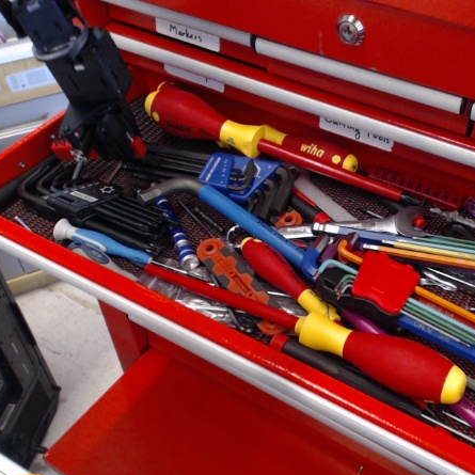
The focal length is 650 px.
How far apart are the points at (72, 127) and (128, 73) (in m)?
0.06
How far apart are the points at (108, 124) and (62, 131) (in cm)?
4.1
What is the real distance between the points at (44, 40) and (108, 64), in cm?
4.5
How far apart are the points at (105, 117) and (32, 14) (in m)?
0.09
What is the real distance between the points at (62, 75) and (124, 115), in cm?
6.5
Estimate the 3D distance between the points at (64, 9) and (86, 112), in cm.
7.3
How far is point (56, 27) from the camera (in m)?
0.46
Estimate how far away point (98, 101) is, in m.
0.49
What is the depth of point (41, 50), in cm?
46.4
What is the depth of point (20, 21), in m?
0.45
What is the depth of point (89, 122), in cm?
50.2
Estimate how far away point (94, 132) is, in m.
0.51
